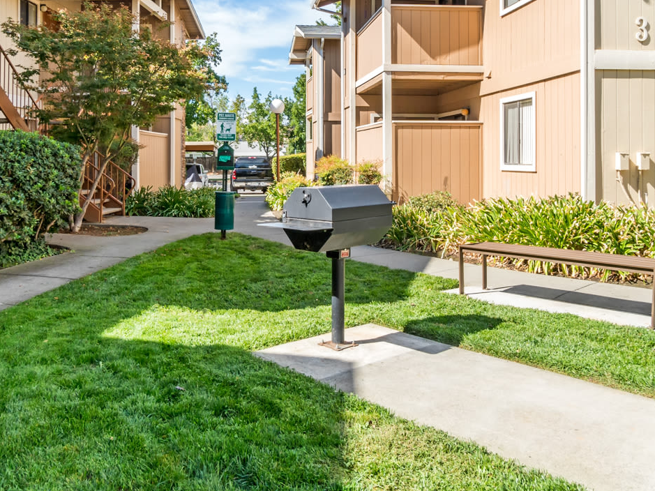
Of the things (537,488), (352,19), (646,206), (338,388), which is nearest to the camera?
(537,488)

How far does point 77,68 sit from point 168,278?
549 cm

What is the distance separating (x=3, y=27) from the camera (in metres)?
10.8

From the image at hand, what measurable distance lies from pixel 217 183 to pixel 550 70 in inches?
890

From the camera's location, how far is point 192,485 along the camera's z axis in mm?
2854

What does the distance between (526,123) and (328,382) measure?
844 cm

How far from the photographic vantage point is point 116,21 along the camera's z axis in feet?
34.8

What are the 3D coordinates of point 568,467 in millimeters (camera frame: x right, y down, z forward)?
(1142, 1040, 3152)

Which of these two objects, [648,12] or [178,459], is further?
[648,12]

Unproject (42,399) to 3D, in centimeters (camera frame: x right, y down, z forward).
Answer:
(-176, 93, 372)

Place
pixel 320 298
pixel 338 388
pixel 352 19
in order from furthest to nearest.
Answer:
pixel 352 19
pixel 320 298
pixel 338 388

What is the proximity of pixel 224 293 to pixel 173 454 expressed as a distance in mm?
3698

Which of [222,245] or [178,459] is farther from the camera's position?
[222,245]

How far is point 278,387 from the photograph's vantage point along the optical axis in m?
4.01

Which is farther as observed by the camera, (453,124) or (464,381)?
(453,124)

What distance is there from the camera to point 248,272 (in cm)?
800

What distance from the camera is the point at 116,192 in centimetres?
1467

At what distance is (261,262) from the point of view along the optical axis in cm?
870

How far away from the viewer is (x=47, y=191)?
28.4ft

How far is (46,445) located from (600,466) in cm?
276

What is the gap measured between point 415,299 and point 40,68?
9.06 m

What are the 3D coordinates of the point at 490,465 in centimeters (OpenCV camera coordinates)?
(76, 102, 310)

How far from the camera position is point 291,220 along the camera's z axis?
458cm
